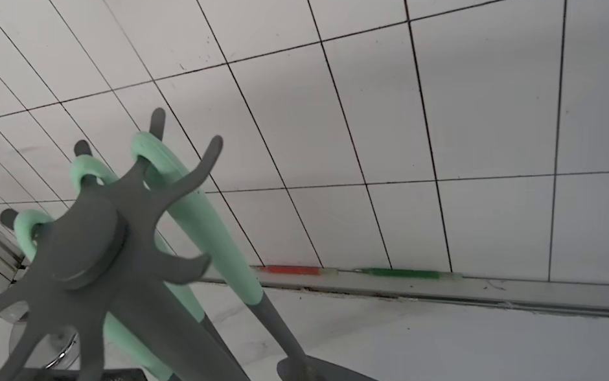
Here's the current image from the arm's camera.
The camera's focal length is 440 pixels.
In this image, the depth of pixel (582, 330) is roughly 48.0 centimetres.
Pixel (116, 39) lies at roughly 34.9 centimetres from the camera.
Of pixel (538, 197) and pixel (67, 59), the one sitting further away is pixel (538, 197).
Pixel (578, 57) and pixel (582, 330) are 24.5 centimetres apart.
